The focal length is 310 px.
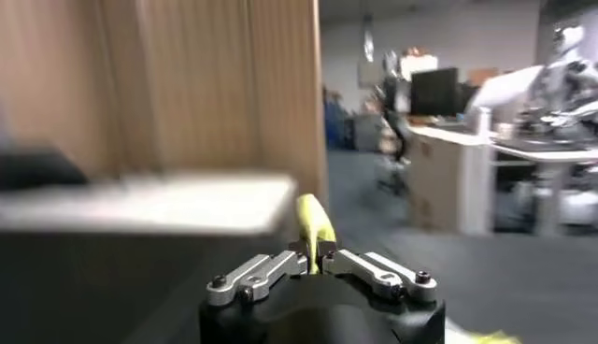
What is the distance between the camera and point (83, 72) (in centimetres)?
156.3

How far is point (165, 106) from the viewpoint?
1436mm

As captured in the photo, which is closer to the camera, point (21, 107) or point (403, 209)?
point (21, 107)

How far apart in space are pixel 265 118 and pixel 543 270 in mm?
1101

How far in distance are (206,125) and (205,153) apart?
0.439 feet

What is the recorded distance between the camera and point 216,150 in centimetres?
148.2

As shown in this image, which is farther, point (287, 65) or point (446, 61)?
point (446, 61)

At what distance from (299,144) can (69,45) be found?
1264 millimetres

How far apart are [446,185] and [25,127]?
6.295 feet

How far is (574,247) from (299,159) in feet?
2.83

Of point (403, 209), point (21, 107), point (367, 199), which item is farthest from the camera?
point (367, 199)

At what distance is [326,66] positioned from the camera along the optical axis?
7.07m

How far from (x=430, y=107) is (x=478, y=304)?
1872 millimetres

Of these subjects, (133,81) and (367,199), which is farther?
(367,199)

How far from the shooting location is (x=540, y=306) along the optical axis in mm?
434

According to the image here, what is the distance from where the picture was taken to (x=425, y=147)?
1588 mm

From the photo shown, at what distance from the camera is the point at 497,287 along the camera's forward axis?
49.6cm

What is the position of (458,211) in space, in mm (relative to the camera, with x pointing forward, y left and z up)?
(1380, -719, -157)

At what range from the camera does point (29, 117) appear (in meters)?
1.36

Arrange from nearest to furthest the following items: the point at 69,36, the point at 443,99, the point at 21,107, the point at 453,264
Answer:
the point at 453,264 → the point at 21,107 → the point at 69,36 → the point at 443,99

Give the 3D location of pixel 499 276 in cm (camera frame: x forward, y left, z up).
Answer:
(52.2, -34.4, -17.0)

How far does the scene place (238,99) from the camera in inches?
56.91

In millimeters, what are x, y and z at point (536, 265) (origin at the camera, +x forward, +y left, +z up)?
(528, -412, -154)
